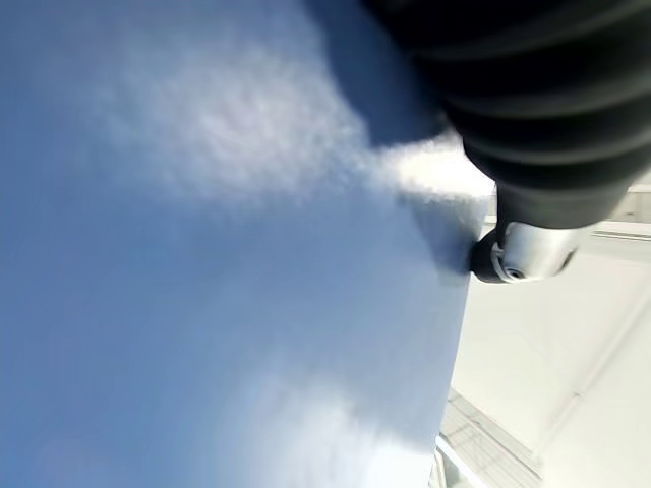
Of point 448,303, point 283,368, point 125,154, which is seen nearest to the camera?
point 125,154

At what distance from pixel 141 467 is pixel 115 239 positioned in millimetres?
36

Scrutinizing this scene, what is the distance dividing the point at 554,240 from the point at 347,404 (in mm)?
65

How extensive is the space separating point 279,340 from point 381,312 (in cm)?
3.0

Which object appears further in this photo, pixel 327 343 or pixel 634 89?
pixel 327 343

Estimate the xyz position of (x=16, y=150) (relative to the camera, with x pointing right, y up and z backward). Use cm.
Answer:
(-3.2, 1.1, -3.2)

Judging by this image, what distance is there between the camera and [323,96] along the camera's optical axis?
53mm

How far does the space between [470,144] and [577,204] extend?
25 millimetres

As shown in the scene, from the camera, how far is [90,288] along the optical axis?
0.039 metres

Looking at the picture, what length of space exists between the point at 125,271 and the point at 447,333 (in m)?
0.097

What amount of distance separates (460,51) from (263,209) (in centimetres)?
3.8

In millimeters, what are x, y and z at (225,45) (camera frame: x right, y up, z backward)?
(-14, 28, -42)

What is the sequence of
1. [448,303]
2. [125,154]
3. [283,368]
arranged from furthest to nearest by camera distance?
[448,303] > [283,368] > [125,154]

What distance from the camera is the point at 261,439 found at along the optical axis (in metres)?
0.064

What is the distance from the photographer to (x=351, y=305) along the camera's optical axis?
0.233 ft

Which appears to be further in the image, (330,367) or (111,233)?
(330,367)

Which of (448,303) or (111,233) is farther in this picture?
(448,303)

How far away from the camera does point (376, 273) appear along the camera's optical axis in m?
0.075

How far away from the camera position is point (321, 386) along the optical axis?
0.237 feet

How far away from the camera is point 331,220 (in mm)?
61

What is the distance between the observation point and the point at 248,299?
54 mm

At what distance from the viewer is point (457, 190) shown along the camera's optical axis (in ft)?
0.285

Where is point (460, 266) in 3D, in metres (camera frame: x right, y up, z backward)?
(0.039, -0.002, -0.100)
